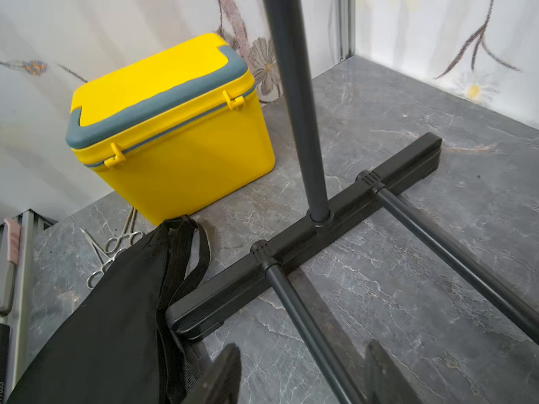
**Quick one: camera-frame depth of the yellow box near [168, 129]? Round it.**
~29 centimetres.

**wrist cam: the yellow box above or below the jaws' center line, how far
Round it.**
Up: 4 centimetres.

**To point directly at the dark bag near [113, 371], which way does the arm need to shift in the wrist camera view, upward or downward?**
Down.

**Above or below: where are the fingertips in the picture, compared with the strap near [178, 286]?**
Below.

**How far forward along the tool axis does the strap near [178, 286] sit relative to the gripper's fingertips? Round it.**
~18 centimetres.

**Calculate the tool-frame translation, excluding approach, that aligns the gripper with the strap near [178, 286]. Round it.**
Left: 15 centimetres, then down: 12 centimetres.

